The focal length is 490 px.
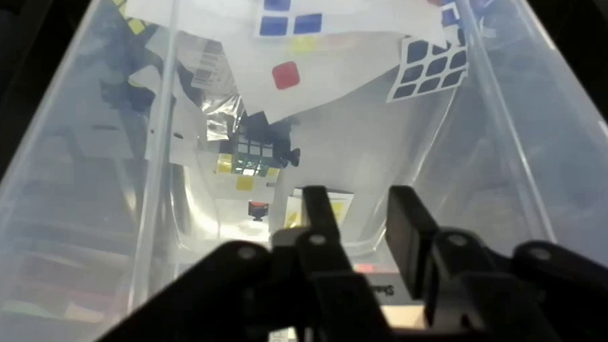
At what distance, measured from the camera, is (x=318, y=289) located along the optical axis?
0.099 m

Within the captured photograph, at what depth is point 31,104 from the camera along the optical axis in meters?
0.276

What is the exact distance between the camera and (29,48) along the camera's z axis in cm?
27.9

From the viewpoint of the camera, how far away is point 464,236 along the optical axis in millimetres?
132

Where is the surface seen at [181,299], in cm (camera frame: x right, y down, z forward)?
(-2.5, 2.7, 10.0)

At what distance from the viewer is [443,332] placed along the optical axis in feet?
0.326

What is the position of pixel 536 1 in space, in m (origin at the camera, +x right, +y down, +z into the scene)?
(0.152, -0.112, 0.334)

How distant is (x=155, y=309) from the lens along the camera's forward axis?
9.7cm

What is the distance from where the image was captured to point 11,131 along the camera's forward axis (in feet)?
0.848

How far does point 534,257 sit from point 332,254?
0.158 ft

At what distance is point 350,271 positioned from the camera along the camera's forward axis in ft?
0.356

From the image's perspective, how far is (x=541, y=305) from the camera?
0.396ft

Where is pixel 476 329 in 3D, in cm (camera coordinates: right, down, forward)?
(3.2, 3.0, 9.5)

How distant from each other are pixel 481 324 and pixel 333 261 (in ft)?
0.120
